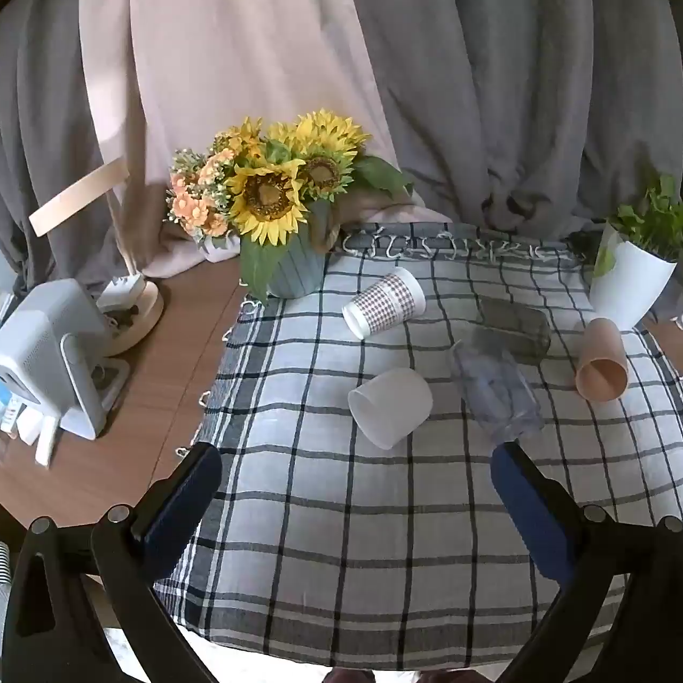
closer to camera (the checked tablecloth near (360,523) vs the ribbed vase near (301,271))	The checked tablecloth
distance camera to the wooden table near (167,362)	44cm
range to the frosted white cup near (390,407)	29cm
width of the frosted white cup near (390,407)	8cm
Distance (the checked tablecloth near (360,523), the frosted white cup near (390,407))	11cm
